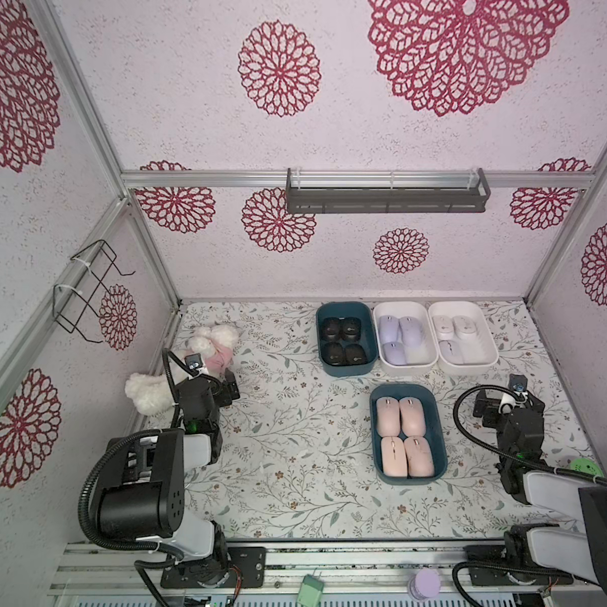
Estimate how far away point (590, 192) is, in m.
0.964
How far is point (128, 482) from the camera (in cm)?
51.0
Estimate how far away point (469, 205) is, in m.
0.921
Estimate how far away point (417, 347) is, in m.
1.103
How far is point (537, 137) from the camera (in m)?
0.887
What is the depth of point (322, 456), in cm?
90.7
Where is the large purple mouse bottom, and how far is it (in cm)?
(413, 329), 112.3 cm
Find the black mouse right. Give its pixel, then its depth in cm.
(329, 327), 113.2 cm
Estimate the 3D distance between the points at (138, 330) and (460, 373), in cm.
92.0
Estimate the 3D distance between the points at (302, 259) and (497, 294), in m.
0.663
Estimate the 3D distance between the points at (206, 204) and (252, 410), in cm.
56.6
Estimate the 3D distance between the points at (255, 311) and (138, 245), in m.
0.378
